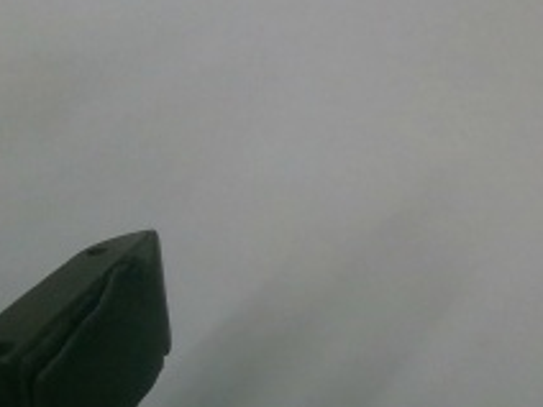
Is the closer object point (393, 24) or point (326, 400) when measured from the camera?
point (326, 400)

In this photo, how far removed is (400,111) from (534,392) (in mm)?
91

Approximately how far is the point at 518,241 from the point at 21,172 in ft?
0.45

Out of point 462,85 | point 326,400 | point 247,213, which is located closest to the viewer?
point 326,400

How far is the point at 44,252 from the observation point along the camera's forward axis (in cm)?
14.3

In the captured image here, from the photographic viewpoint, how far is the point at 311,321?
140mm

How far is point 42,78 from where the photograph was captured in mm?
165

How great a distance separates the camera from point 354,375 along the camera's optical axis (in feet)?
0.44

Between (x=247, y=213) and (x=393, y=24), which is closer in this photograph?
(x=247, y=213)

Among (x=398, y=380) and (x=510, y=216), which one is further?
(x=510, y=216)

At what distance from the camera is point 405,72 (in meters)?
0.18

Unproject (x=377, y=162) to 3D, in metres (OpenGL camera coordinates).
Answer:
(0.032, 0.012, -0.163)

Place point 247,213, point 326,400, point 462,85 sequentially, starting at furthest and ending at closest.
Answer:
point 462,85 → point 247,213 → point 326,400

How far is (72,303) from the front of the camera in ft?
0.24

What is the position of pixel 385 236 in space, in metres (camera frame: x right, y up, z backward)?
(0.032, -0.009, -0.152)

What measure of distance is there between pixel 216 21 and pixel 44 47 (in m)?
0.05

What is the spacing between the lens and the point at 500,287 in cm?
14.7

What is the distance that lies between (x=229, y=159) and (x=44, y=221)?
48 mm

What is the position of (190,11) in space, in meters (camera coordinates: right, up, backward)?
(-0.024, 0.060, -0.182)

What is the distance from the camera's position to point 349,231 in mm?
152

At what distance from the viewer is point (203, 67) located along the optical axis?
172 mm

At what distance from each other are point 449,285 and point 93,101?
0.363ft
